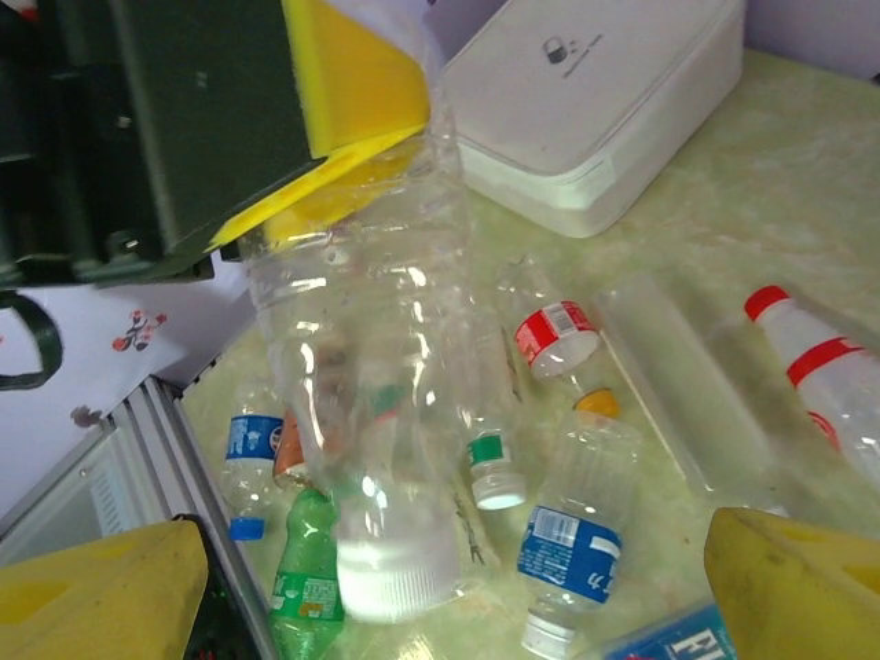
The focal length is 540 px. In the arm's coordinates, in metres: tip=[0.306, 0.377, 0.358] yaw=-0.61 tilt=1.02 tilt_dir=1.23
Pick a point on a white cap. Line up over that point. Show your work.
White cap: pixel (395, 585)
Where the gripper would land: (652, 612)
Gap right in the picture ≈ -0.031 m
Gap up in the picture ≈ -0.002 m
Picture right, in the arm's axes = (cos(yaw), sin(yaw)) = (cos(-0.61), sin(-0.61)) = (0.820, -0.573)
Picture up, in the arm's axes = (-sin(yaw), cos(yaw)) = (0.573, 0.820)
Move = gap right × picture right + gap up × picture up = -0.031 × (0.820, -0.573) + (-0.002) × (0.573, 0.820) = (-0.027, 0.016) m
New position = tip + move = (0.306, 0.377) + (-0.027, 0.016) = (0.279, 0.393) m
Distance to move = √((-0.027)² + 0.016²) = 0.031 m
Lined up before the move (within 0.02 m)? 0.031 ≥ 0.02, so no
